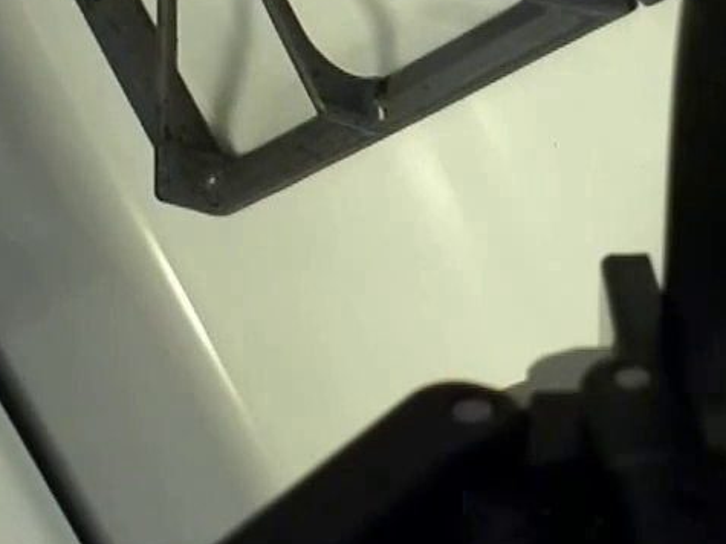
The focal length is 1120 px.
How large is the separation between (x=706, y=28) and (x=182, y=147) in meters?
0.39

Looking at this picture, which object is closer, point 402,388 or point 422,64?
point 422,64

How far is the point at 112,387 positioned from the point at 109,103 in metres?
0.13

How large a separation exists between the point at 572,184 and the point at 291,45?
4.58 inches

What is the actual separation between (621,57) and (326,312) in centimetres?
19.1

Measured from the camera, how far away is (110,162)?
535 millimetres

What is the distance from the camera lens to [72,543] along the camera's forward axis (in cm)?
47.2

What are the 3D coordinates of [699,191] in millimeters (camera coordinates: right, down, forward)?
(41, -10, 132)

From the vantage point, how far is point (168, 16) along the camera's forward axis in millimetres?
462

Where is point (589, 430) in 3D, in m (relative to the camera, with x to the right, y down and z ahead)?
(0.024, 0.017, 0.118)

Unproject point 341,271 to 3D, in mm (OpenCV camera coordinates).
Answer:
(-8, -1, 479)

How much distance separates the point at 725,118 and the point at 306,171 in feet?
1.13

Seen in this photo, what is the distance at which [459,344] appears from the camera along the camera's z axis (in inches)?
17.79

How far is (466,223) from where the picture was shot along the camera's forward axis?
1.395ft

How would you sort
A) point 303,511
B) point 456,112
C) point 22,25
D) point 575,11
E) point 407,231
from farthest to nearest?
point 22,25 > point 407,231 > point 456,112 > point 575,11 > point 303,511

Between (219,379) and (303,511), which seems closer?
(303,511)

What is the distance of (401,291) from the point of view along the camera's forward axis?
461mm

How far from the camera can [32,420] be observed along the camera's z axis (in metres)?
0.50

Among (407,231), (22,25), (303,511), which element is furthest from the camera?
(22,25)

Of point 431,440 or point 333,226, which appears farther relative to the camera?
point 333,226

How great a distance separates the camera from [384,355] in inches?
18.94

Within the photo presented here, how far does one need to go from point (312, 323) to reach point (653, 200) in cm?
18.4

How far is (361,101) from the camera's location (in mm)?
426
